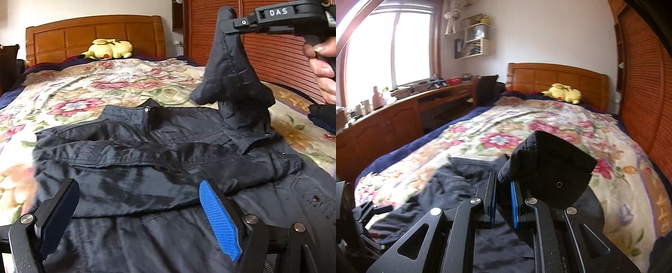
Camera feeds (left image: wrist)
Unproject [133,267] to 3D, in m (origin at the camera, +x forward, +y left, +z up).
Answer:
(0.157, 0.030, -0.137)

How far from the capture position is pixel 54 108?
58.1cm

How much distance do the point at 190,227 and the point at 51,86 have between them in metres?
1.034

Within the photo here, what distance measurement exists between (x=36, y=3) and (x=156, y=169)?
6.657ft

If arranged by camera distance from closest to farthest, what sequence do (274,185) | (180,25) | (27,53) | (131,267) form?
(131,267)
(274,185)
(27,53)
(180,25)

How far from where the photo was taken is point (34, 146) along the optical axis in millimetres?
353

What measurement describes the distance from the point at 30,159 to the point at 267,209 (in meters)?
0.445

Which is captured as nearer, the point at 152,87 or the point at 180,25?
the point at 152,87

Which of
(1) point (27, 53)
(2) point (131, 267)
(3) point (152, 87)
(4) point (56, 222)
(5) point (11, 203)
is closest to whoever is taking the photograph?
(4) point (56, 222)

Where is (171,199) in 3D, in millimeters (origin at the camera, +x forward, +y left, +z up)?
(246, -7, -87)

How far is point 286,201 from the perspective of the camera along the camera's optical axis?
244 millimetres

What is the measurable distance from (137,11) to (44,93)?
57.65 inches

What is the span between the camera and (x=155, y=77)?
41.02 inches

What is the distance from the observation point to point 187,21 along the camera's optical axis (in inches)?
60.50

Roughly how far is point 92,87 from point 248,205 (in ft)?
2.791

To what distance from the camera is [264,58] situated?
3.259 ft

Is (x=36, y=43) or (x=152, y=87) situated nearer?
(x=152, y=87)

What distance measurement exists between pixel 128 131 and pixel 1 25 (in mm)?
1993

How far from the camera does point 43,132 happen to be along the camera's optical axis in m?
0.339

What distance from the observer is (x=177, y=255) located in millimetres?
174

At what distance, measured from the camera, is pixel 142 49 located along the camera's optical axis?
1.757 metres

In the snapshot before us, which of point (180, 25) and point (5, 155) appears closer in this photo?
point (5, 155)

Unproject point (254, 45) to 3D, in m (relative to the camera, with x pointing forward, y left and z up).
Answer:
(1.033, -0.594, 0.587)
